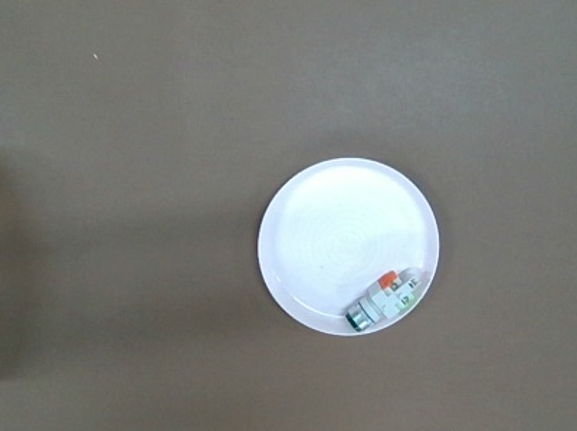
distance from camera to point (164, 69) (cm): 56.8
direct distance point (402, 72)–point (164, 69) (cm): 23.7
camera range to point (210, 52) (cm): 56.4
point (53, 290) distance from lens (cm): 60.2
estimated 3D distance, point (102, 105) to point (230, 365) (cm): 30.5
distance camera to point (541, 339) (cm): 58.5
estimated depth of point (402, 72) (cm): 55.8
